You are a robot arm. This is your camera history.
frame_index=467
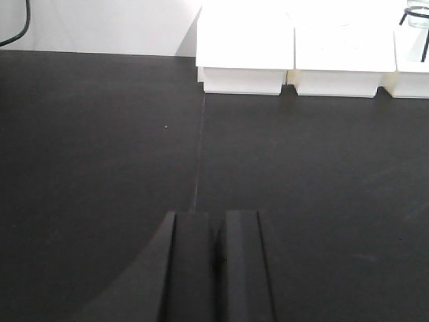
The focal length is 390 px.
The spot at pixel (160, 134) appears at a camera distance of 0.51m.
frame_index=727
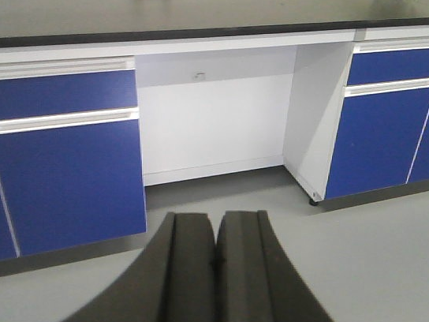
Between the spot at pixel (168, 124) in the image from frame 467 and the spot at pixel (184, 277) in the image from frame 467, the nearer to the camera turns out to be the spot at pixel (184, 277) in the image from frame 467.
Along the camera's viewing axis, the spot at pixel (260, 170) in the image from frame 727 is 1.85m out.
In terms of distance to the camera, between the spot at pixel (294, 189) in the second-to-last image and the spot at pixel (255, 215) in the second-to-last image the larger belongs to the spot at pixel (294, 189) in the second-to-last image.
